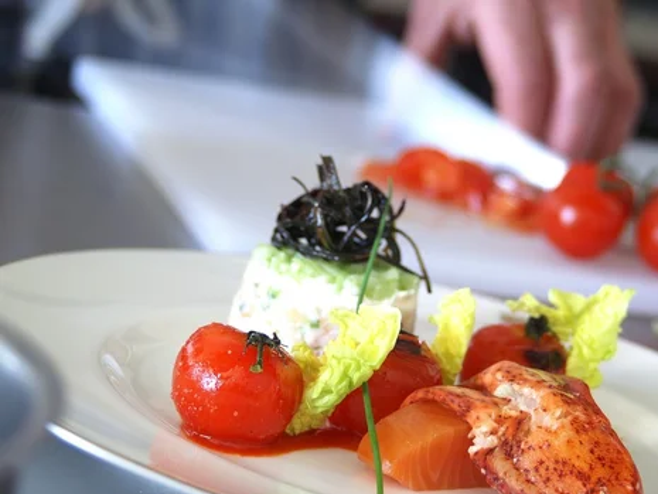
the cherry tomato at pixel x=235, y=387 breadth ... 3.5 cm.
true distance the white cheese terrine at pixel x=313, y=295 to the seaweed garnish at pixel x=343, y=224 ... 2.5 cm.
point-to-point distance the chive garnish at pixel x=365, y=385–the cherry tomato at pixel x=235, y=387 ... 3.5 cm.
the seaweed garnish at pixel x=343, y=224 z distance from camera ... 54.6 cm.
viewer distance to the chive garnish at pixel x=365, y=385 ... 48.6 cm.
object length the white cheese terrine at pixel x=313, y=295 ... 5.7 cm.
